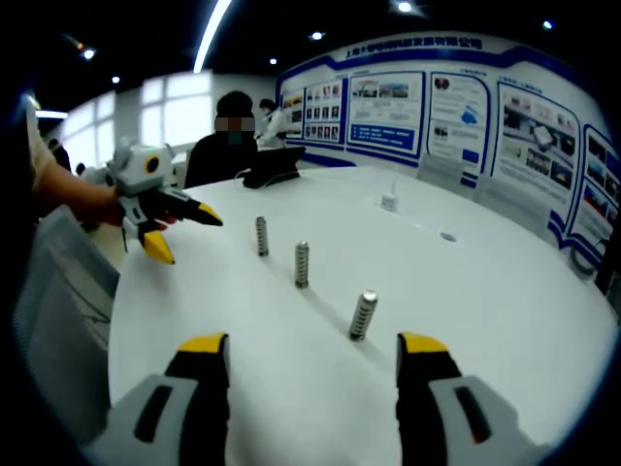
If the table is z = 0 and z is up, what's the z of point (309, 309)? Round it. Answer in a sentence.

Measured up from the table, point (309, 309) is at 0 cm.

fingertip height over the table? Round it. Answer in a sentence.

The fingertips are 5 cm off the table.

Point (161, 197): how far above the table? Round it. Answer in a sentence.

Relative to the table, the height of point (161, 197) is 10 cm.

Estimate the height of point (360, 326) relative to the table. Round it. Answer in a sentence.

Point (360, 326) is 2 cm above the table.

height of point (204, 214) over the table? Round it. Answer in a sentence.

Measured up from the table, point (204, 214) is at 7 cm.

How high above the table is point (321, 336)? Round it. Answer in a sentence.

Measured up from the table, point (321, 336) is at 0 cm.

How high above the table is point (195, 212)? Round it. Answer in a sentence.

Measured up from the table, point (195, 212) is at 7 cm.

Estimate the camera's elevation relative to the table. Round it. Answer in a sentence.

The lens's height over the table is 17 cm.

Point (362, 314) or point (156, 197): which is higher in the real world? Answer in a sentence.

The one that's higher is point (156, 197).

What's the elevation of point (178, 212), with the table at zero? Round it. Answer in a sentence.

Relative to the table, the height of point (178, 212) is 7 cm.

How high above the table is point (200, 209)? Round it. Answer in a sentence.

Measured up from the table, point (200, 209) is at 7 cm.

